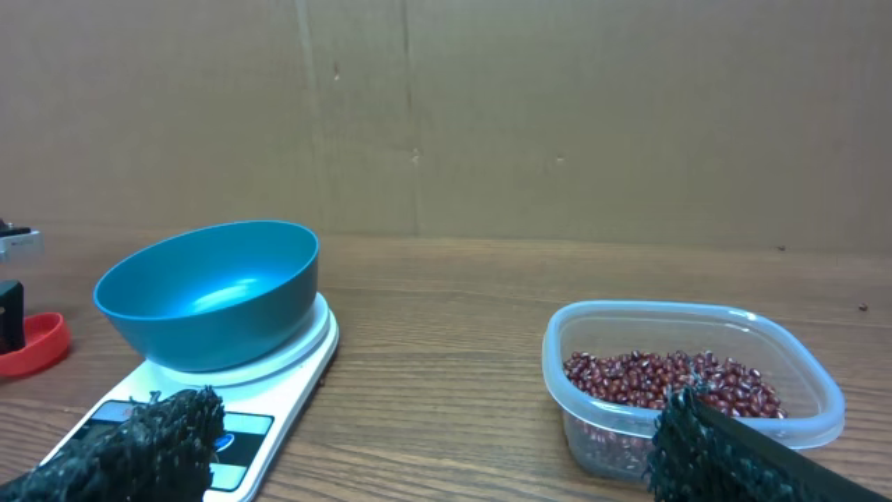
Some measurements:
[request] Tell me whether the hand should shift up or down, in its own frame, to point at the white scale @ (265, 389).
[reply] down
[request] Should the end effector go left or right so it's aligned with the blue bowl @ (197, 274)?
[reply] left
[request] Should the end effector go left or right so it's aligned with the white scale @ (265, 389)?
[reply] left
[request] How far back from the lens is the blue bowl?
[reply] 16.8 inches
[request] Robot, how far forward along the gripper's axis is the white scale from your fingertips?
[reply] 7.6 inches
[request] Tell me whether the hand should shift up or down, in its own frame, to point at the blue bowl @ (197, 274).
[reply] down
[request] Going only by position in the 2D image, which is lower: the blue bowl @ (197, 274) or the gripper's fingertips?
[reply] the gripper's fingertips
